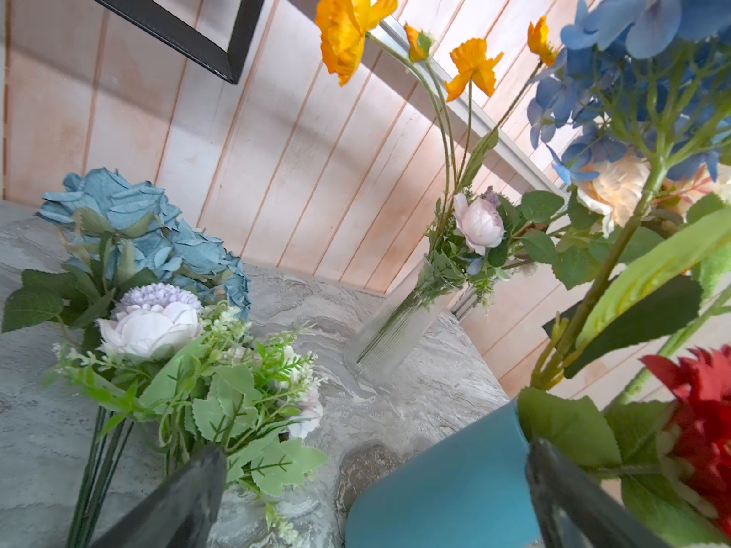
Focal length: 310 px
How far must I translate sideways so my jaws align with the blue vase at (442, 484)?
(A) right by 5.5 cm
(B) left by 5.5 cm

A

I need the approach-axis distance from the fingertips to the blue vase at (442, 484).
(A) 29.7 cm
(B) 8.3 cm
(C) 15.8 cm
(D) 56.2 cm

B

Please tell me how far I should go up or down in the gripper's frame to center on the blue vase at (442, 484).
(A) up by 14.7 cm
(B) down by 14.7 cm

B

